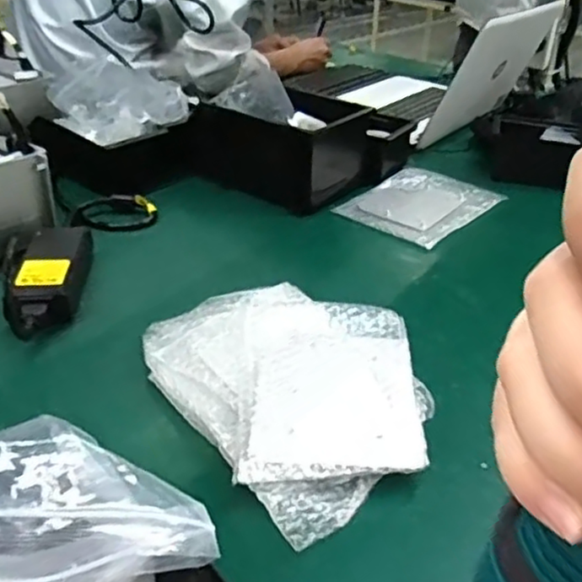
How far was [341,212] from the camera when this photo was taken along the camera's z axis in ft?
2.88

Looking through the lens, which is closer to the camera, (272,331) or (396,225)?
(272,331)

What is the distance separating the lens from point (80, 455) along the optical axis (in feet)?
1.07

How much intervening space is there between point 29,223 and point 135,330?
8.03 inches

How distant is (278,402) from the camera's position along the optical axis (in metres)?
0.52

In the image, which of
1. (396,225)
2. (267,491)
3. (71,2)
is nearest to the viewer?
(267,491)

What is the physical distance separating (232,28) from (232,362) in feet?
2.84

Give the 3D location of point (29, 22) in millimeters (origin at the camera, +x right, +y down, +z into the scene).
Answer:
(-494, -519, 1304)

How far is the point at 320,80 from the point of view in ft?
4.84

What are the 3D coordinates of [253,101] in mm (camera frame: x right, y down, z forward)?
(-49, -264, 907)

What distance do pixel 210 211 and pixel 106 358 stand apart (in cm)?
30.4

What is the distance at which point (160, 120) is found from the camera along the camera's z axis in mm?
928

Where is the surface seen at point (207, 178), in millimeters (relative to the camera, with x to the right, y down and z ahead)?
(-111, -157, 917)

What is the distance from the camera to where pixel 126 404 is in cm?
56.7

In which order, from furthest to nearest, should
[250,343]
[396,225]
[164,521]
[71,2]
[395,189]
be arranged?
[71,2] → [395,189] → [396,225] → [250,343] → [164,521]

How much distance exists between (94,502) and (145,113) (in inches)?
27.52

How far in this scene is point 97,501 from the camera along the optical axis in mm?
318

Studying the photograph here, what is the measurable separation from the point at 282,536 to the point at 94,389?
0.726 feet

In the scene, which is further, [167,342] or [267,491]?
[167,342]

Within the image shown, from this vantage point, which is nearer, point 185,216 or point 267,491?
point 267,491

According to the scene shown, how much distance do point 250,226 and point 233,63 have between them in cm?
53.2

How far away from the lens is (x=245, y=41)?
4.135 ft

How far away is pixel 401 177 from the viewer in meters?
0.96
